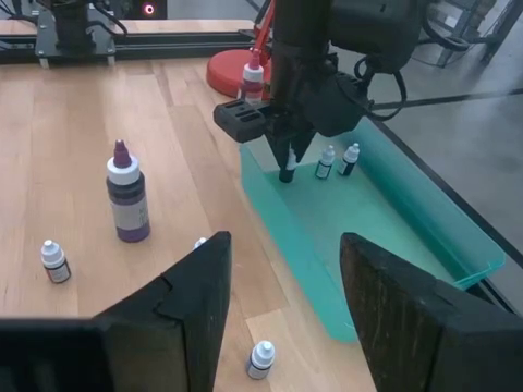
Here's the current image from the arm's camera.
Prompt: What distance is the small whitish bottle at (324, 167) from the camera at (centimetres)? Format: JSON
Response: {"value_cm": 46.9}

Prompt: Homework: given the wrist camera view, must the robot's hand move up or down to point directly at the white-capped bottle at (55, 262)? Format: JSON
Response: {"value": "down"}

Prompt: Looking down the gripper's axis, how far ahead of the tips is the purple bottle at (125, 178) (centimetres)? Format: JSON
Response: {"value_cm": 20.3}

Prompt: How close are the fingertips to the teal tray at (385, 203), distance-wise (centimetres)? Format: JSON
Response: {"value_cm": 39.1}

